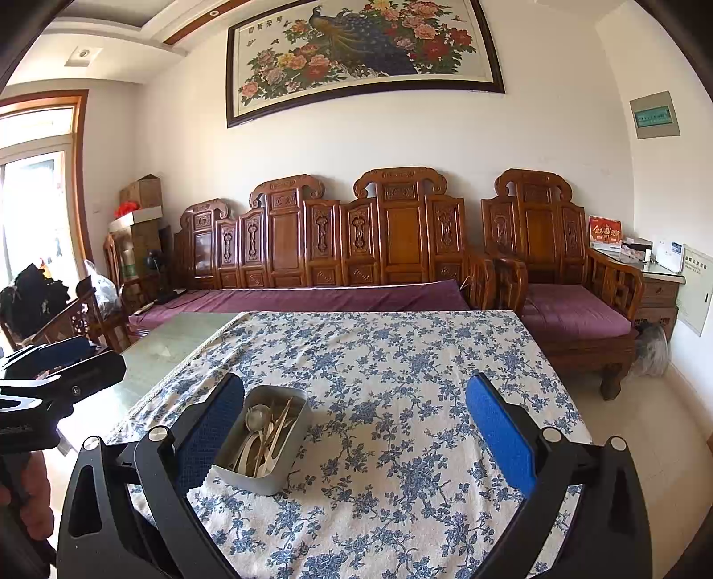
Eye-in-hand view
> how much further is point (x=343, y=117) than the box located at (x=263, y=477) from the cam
approx. 1.06 m
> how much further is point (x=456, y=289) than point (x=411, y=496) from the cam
approx. 0.99 m
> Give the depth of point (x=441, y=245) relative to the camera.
approx. 1.41 m
